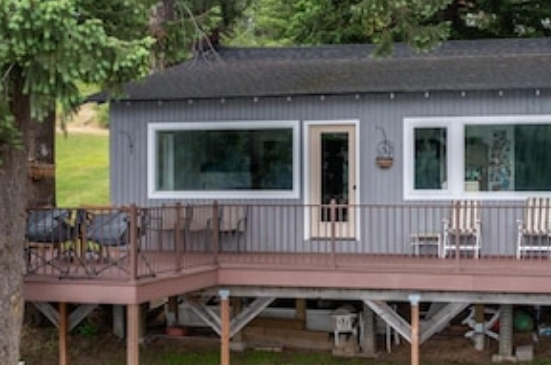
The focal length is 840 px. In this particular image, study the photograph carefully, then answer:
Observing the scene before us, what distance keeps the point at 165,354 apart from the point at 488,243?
5030 millimetres

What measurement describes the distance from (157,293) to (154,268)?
63cm

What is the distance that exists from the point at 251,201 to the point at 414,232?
7.85 ft

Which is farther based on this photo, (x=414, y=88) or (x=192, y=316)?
(x=192, y=316)

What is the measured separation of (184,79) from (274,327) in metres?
3.94

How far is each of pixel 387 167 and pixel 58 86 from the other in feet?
17.6

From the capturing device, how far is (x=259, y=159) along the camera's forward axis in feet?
38.9

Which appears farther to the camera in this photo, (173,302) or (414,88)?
(173,302)

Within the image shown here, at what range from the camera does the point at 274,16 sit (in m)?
30.4

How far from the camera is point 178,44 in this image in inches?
336

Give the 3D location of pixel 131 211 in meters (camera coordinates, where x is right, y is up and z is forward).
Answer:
(-1.36, -0.27, 8.36)

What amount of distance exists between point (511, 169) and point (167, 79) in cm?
545

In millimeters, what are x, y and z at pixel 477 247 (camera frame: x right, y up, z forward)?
(2472, -802, 10094)

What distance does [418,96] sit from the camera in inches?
429

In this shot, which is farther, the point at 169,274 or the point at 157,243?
the point at 157,243

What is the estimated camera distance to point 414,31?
32.0ft

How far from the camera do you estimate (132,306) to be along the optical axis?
869cm

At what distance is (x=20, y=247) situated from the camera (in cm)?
815

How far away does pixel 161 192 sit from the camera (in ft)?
40.4

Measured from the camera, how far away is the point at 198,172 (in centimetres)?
1218

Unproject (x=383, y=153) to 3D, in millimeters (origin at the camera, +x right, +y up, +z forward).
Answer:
(1437, 381, 11087)
